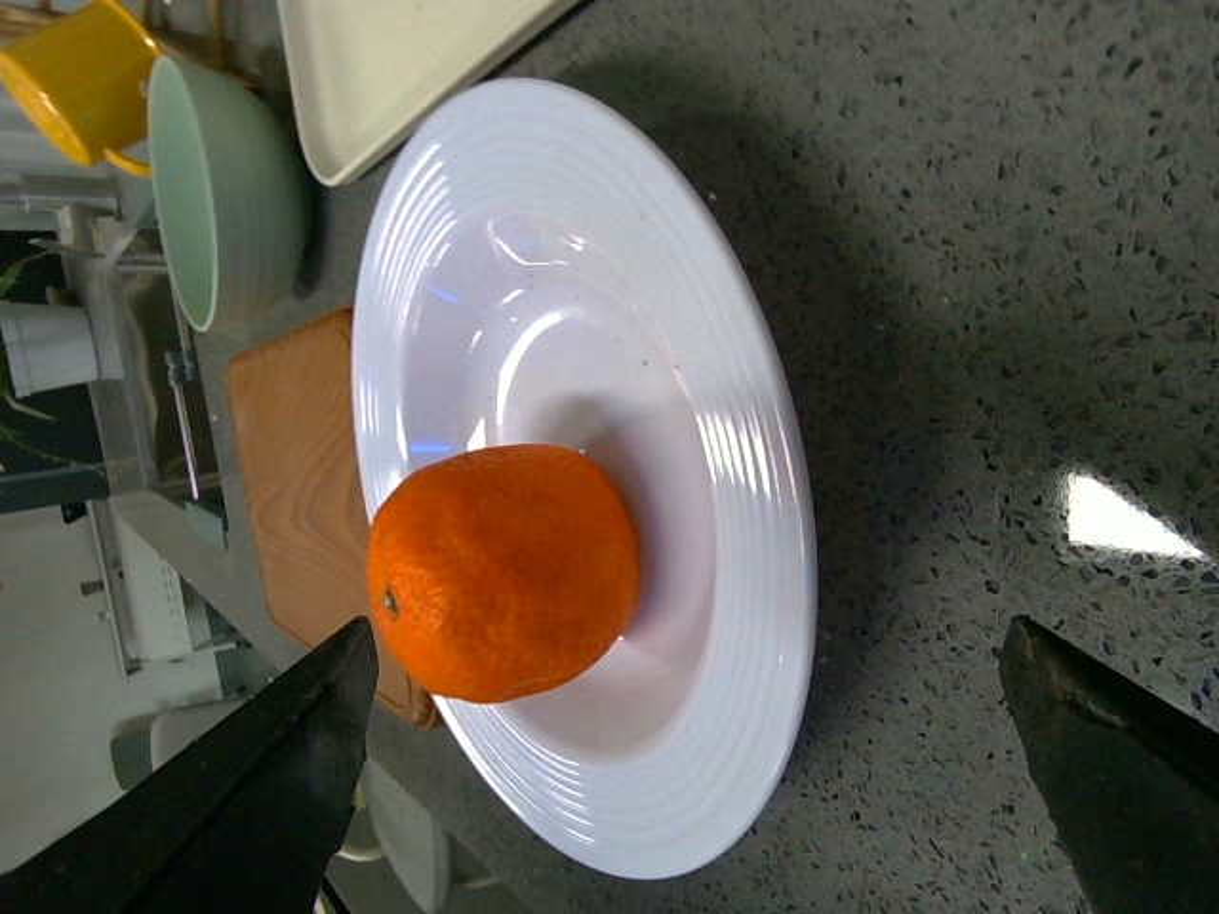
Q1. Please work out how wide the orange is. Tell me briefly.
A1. 3 inches or so.

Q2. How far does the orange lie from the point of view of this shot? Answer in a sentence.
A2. It's 7 inches away.

